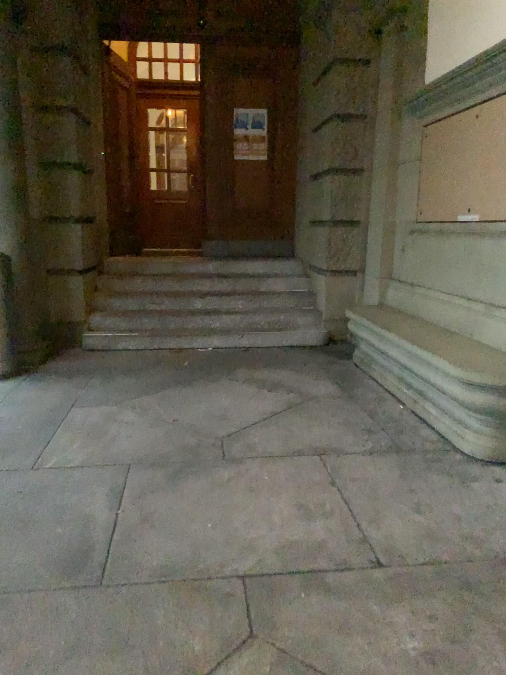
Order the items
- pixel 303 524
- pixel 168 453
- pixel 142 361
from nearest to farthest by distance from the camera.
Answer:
pixel 303 524 → pixel 168 453 → pixel 142 361

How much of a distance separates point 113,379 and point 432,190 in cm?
292

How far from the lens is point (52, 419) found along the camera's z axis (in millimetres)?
3506

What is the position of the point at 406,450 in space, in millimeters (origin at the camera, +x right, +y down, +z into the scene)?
(840, 659, 3043)

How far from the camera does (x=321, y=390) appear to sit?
4.12 meters

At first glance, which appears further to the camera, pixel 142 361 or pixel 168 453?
pixel 142 361

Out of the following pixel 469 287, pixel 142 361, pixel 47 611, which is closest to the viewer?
pixel 47 611

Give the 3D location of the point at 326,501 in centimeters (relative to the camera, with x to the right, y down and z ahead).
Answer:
(33, 76, 248)

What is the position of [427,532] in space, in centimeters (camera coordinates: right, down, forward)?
(70, 81, 224)

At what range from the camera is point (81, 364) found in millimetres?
4809

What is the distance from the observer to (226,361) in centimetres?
493

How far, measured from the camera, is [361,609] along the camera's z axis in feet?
5.86

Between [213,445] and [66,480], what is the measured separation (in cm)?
80

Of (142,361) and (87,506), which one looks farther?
(142,361)

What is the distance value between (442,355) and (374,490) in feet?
3.18

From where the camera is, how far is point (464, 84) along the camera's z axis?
3771 mm

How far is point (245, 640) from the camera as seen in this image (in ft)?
5.45

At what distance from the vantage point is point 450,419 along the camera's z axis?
126 inches

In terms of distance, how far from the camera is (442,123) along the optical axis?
421 cm

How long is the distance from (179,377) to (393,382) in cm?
165

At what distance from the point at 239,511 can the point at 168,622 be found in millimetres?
697

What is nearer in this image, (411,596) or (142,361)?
(411,596)

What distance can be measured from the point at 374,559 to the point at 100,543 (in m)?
1.04
